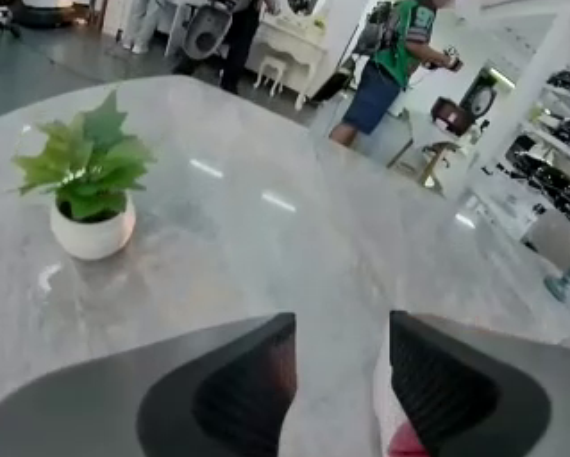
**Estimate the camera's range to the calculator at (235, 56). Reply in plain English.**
The camera can't see the calculator from here.

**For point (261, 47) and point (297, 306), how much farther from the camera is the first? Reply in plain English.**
Around 97.3 inches deeper.

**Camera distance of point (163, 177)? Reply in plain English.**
I'd say 11.5 inches.

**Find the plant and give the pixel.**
(88, 179)

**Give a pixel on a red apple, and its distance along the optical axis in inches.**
I can't tell, because I don't see any red apple.

